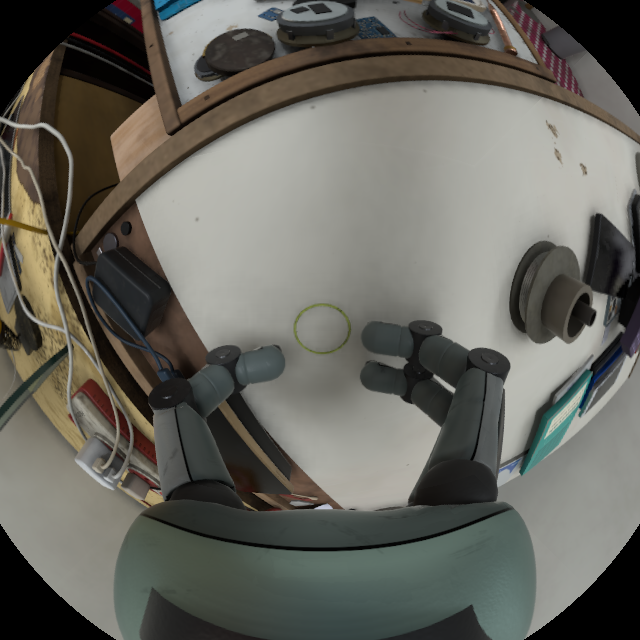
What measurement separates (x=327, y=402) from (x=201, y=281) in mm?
121

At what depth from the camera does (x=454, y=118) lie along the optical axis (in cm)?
7.8

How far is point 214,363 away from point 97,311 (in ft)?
0.379

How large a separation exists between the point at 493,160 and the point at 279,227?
5.48 inches

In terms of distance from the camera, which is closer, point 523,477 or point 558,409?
point 558,409

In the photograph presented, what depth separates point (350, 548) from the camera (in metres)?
0.019

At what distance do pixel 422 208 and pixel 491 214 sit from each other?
50 millimetres

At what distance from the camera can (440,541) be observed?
18 mm

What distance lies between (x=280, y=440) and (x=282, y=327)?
11.8 centimetres

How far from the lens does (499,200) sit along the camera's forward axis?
3.85 inches

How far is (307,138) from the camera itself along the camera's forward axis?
0.091 m

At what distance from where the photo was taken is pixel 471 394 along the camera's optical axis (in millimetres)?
52

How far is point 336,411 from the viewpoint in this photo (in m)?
0.168

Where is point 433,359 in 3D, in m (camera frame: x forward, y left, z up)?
(0.082, -0.045, -0.016)

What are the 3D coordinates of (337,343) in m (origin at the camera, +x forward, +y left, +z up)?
(0.141, -0.011, -0.015)

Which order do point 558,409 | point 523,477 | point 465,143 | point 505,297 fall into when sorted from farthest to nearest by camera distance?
point 523,477 → point 558,409 → point 505,297 → point 465,143

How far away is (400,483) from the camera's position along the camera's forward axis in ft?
0.776

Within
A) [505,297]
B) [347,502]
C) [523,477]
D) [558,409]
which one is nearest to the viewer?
[505,297]

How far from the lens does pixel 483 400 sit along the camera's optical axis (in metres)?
0.048

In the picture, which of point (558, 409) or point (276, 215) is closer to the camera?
point (276, 215)

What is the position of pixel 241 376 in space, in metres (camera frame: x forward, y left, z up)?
(0.100, 0.036, -0.026)

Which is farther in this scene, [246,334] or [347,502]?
[347,502]

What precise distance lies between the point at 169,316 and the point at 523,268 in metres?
0.253
